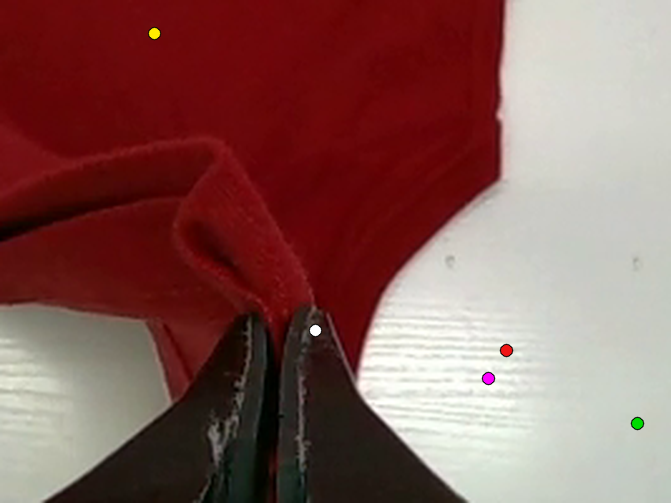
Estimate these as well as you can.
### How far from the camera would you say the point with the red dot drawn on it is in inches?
18.1

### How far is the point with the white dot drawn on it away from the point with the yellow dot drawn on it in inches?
14.2

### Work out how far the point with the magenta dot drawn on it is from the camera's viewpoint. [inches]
17.9

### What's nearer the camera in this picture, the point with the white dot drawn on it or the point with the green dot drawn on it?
point with the white dot drawn on it

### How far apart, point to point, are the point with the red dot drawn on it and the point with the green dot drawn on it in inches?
2.7

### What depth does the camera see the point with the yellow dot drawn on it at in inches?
18.5

